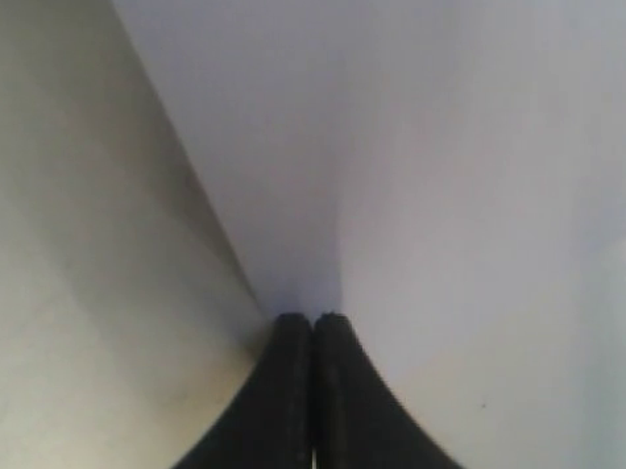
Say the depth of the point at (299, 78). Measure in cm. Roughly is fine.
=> Close to 10 centimeters.
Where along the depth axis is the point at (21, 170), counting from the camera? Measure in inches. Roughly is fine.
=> About 4 inches from the camera.
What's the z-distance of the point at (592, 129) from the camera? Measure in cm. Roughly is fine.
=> 13 centimeters or so.
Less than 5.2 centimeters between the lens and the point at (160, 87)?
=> no
